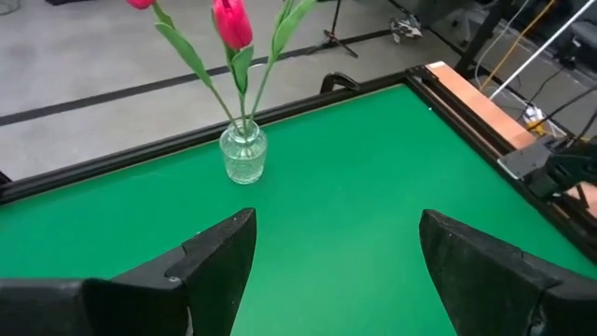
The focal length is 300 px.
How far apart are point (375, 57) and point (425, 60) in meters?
0.411

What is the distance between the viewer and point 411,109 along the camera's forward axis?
0.681 metres

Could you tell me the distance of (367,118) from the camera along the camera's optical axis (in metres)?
0.644

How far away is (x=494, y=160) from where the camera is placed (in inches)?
23.82

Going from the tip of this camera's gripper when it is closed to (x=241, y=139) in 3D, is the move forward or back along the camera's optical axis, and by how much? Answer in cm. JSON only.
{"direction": "forward", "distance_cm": 33.1}

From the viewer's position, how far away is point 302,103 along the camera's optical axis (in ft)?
2.052

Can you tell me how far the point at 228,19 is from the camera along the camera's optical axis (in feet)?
0.693

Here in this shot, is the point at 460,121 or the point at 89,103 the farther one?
the point at 89,103

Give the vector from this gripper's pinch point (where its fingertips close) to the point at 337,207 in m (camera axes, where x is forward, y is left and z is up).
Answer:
(0.397, -0.050, -0.042)

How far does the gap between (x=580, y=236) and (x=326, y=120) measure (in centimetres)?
49.3

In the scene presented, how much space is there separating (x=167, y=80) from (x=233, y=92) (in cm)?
42.2

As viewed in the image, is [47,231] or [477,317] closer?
[477,317]

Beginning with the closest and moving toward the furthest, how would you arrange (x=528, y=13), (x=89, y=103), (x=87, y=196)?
(x=87, y=196), (x=89, y=103), (x=528, y=13)

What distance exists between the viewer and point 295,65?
6.881 feet

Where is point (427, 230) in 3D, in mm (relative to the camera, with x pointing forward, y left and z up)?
(95, -40, -19)

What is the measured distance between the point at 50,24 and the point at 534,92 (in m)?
3.494

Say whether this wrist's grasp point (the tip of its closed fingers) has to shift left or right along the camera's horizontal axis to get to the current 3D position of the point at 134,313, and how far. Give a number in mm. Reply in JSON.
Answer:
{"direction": "left", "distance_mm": 37}

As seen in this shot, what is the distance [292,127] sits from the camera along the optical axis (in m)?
0.600

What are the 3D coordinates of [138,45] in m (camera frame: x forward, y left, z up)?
(2.023, 1.098, 0.849)

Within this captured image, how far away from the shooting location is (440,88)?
0.721 m

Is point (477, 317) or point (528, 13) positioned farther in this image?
point (528, 13)

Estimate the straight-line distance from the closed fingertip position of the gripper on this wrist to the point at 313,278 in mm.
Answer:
349

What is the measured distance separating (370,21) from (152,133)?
2028mm

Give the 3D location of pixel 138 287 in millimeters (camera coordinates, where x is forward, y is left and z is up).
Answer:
(50, 27, -19)

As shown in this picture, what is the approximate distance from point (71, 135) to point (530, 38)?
3.193 meters

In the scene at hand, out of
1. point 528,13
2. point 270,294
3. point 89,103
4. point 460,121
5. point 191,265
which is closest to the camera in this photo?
point 191,265

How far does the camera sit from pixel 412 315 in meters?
0.420
